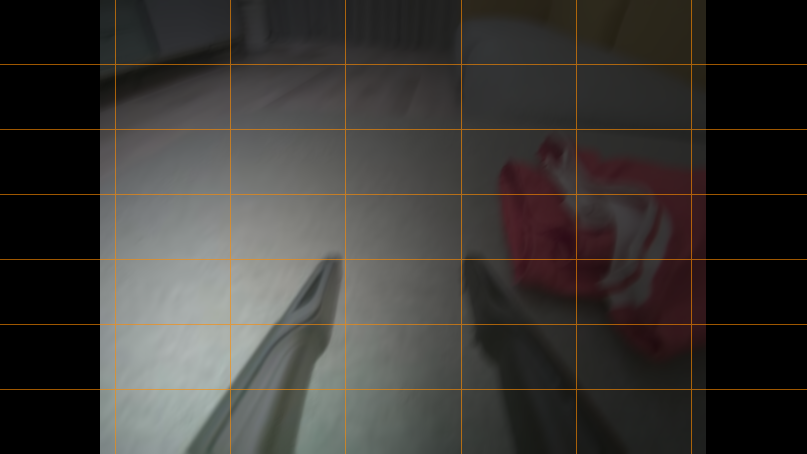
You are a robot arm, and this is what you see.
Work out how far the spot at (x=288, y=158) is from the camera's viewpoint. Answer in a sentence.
That's 28.0cm.
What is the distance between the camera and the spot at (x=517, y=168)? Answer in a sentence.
I'd say 21.4cm.
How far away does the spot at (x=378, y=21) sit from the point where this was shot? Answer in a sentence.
The spot at (x=378, y=21) sits about 320.6cm away.
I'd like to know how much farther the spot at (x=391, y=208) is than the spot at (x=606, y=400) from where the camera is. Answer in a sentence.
My estimate is 9.2cm.
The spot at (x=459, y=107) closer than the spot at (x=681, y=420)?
no
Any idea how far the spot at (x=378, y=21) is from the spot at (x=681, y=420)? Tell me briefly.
Roughly 379.9cm in a straight line.
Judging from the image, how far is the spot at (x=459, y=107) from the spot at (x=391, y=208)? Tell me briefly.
About 161.1cm, straight-line.
